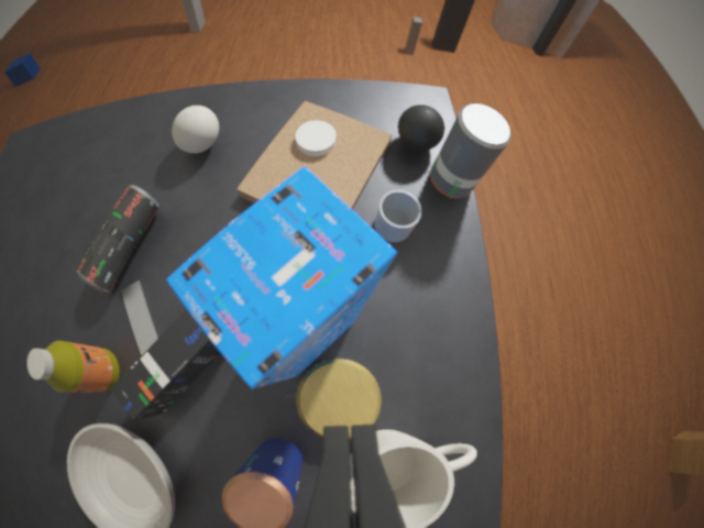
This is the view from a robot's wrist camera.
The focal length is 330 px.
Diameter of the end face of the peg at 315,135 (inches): 2.1 inches
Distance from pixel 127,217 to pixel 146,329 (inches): 5.4 inches
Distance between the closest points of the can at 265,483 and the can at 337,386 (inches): 1.1 inches
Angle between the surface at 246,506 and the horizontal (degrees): 0°
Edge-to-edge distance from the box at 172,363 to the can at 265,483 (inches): 4.0 inches
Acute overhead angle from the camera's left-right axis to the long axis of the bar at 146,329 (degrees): 61°
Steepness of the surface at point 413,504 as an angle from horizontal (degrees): 86°
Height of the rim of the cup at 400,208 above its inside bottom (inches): 1.7 inches
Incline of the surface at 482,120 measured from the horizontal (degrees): 0°
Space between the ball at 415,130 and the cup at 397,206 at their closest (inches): 3.3 inches
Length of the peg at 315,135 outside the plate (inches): 0.5 inches
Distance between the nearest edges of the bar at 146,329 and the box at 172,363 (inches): 0.7 inches
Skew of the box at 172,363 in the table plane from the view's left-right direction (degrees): 47°
